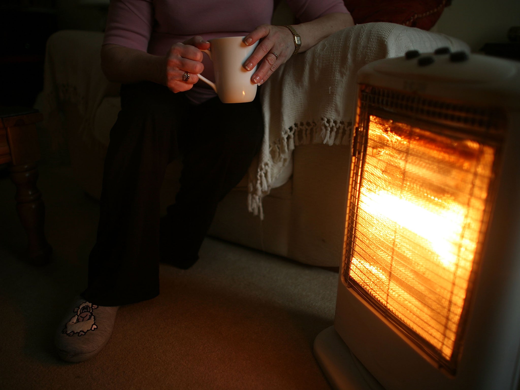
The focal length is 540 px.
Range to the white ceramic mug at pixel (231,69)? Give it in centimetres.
90.2 centimetres
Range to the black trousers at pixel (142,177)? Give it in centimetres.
102.0 centimetres
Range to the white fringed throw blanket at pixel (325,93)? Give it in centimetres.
103.4 centimetres
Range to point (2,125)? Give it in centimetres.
112.2 centimetres
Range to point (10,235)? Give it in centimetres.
144.8 centimetres
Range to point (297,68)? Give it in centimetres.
108.0 centimetres
